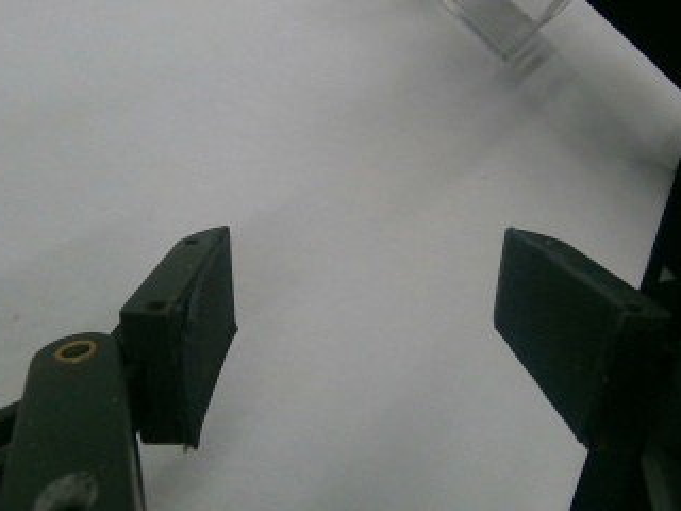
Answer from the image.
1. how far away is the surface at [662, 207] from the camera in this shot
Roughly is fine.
Estimated at 35cm.
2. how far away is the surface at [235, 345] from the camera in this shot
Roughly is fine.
Estimated at 16cm.
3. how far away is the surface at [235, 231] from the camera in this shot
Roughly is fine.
Estimated at 18cm.
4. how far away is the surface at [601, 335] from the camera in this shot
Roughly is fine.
Estimated at 8cm.
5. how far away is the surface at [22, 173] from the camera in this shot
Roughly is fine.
Estimated at 15cm.
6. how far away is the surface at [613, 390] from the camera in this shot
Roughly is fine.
Estimated at 8cm.
